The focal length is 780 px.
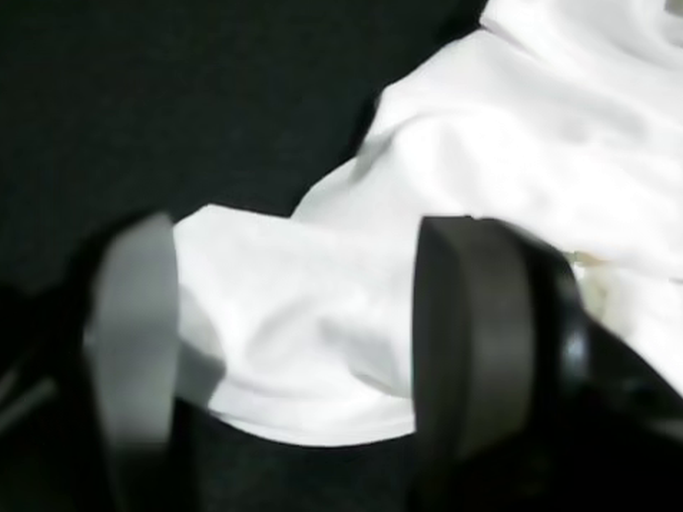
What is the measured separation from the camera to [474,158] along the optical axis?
23.1 cm

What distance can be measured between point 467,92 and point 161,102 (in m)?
0.09

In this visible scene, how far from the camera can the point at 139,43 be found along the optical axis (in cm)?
24.9

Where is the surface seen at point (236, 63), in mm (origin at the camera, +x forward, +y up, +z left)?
(256, 61, 34)

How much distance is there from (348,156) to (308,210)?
35 millimetres

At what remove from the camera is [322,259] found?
0.21 meters

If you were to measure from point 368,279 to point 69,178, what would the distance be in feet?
0.30

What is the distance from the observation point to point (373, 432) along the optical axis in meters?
0.20

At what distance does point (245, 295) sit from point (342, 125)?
3.11 inches

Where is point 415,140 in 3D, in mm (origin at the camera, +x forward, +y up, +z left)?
(228, 32, -21)

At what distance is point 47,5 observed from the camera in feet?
0.81

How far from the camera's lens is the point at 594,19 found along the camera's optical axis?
263 millimetres

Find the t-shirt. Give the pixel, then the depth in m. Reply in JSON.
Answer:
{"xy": [672, 162], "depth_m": 0.249}

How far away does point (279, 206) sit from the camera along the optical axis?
237 millimetres

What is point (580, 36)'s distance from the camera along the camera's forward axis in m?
0.26
